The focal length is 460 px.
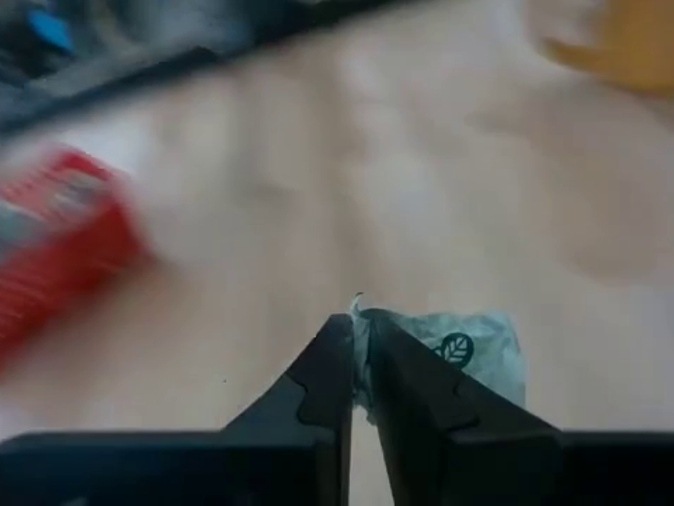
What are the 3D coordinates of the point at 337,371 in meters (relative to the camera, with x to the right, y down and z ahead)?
(0.000, 0.020, 0.076)

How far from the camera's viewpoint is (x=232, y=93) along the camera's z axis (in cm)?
44.6

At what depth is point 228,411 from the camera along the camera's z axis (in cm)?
19.6

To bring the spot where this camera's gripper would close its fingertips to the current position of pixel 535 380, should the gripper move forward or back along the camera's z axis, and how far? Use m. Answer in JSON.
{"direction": "forward", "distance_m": 0.064}

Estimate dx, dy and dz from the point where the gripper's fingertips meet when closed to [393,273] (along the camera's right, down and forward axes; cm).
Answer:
(2.2, -1.0, 11.9)

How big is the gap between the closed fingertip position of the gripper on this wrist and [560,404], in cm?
9.9

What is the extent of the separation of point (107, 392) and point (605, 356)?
0.222m

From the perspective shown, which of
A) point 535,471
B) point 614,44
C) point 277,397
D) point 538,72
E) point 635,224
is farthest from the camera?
point 538,72

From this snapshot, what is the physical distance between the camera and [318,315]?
22.2cm

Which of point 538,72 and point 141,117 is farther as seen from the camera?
point 141,117

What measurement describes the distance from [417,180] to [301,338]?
0.123 m

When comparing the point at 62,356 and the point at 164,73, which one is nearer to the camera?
the point at 62,356

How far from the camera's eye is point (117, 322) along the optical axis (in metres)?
0.254

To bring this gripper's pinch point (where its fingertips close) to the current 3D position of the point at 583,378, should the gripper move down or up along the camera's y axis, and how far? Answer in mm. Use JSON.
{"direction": "down", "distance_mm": 26}

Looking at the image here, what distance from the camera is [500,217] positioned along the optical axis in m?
0.238

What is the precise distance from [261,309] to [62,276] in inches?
5.05

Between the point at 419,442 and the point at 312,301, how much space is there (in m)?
0.164

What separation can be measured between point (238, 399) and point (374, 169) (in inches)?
6.59

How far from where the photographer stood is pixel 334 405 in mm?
64

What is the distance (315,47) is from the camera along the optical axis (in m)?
0.477

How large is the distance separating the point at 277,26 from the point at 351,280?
394 mm

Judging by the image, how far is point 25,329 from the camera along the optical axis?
0.851 ft

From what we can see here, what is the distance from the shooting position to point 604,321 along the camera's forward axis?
183 mm

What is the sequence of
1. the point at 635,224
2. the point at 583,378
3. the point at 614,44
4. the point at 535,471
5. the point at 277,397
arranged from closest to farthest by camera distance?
the point at 535,471 < the point at 277,397 < the point at 583,378 < the point at 635,224 < the point at 614,44

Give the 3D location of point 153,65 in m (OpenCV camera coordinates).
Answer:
(-0.215, -0.219, 0.523)

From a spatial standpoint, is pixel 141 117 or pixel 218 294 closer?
pixel 218 294

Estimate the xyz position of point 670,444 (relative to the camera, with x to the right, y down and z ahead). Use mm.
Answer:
(26, 15, 36)
